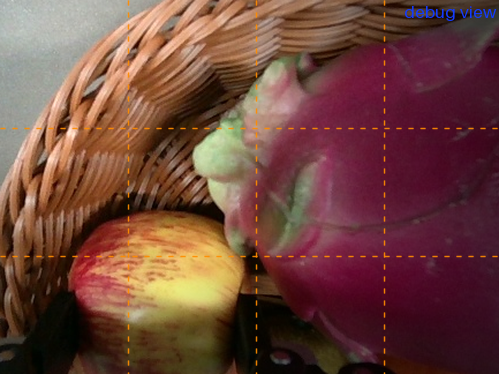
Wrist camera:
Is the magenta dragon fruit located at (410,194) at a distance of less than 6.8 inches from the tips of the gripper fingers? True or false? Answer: True
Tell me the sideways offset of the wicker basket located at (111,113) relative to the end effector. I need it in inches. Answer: left: 0.5
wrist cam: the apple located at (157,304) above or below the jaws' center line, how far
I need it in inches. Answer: up: 1.0
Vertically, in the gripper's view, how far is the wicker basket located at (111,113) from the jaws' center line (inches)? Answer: up: 3.1
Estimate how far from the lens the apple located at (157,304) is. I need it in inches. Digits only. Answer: 4.9
